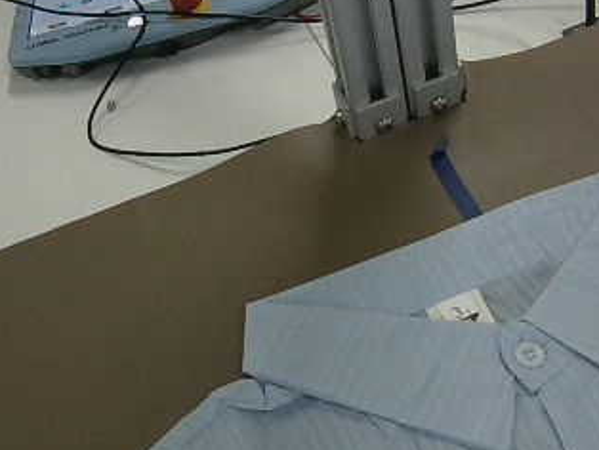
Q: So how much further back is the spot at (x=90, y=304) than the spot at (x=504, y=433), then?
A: Approximately 0.099 m
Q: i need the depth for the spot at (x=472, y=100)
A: Approximately 0.493 m
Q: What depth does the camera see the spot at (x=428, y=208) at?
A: Approximately 0.447 m
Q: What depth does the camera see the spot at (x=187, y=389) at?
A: Approximately 0.402 m
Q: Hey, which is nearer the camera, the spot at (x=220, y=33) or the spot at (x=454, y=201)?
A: The spot at (x=454, y=201)
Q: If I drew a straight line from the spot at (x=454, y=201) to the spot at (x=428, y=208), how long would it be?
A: Approximately 0.014 m
